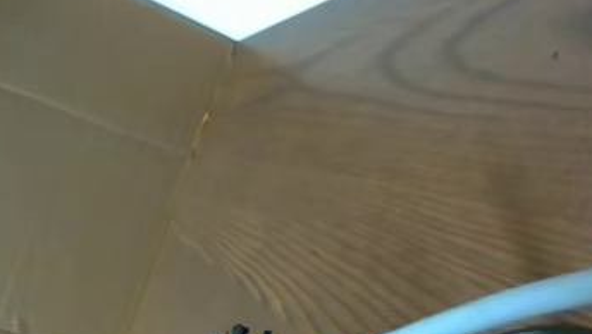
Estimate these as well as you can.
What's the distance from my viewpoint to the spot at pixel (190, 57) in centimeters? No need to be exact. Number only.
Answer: 95
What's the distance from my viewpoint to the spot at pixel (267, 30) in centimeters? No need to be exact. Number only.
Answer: 85
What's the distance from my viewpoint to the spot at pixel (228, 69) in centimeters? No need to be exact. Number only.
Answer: 97
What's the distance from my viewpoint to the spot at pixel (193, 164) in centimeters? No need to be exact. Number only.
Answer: 94
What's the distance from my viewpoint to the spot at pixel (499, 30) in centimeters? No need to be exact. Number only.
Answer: 40
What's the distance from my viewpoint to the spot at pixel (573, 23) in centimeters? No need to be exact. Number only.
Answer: 35
